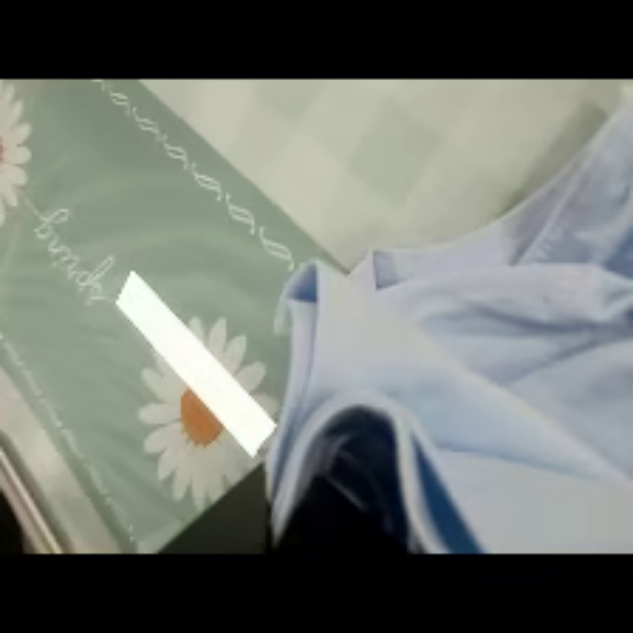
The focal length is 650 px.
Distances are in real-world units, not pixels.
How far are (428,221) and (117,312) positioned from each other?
211 mm

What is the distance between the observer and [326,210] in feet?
1.107

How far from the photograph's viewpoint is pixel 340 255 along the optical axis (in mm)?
335

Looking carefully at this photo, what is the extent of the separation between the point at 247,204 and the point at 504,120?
140mm

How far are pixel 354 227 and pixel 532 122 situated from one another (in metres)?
0.093

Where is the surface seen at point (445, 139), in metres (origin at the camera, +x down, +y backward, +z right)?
(-0.097, -0.296, 0.078)

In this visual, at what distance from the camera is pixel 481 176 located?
28.7cm

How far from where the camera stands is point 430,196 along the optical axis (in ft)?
0.991

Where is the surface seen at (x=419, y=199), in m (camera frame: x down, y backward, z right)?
(-0.072, -0.305, 0.068)

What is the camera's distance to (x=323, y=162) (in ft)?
1.105

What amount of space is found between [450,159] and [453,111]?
0.021 metres

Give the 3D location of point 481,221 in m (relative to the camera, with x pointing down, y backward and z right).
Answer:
(-0.058, -0.288, 0.092)

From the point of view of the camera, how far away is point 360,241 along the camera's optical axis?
32.6cm

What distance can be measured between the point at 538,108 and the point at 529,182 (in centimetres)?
3.0

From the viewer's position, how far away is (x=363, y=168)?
0.322 metres

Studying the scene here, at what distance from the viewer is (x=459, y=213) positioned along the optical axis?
29.4 centimetres

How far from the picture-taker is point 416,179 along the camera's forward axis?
30.6cm

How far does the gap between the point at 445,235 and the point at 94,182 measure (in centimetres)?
23.6
